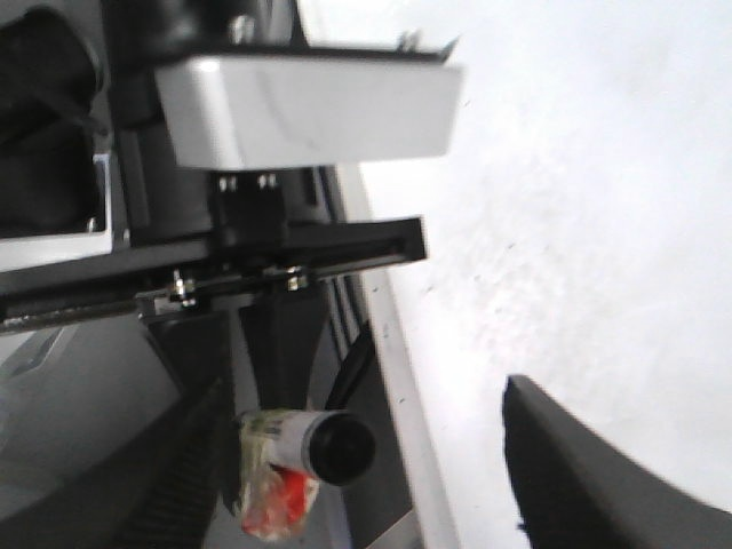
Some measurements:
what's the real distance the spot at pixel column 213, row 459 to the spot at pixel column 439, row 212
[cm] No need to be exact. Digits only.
29

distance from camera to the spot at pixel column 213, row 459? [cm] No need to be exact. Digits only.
10

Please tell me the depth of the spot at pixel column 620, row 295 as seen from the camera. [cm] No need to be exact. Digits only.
29

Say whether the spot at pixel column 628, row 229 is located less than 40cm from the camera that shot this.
yes

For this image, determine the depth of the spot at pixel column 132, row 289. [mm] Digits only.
177

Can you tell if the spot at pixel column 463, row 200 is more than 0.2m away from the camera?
yes

